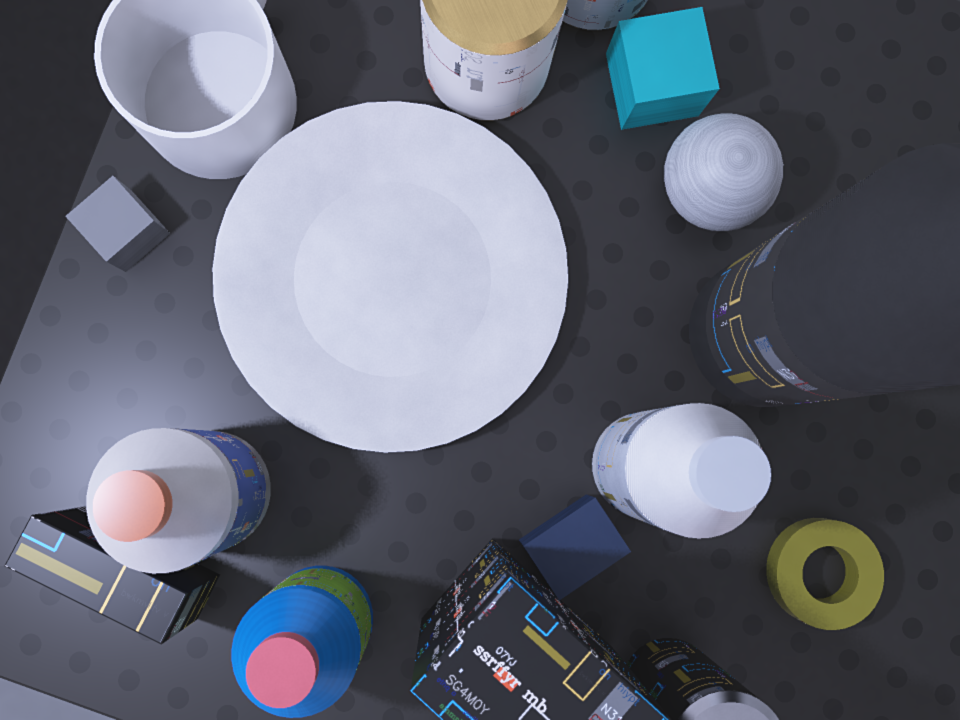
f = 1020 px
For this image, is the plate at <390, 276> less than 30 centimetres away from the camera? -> No
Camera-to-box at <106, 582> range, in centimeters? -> 50.6 centimetres
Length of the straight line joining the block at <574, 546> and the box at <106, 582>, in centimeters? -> 24.0 centimetres
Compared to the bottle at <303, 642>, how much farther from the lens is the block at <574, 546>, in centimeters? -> 10.2 centimetres
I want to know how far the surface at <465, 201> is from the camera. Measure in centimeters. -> 59.6 centimetres
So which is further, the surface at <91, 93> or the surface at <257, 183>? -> The surface at <91, 93>
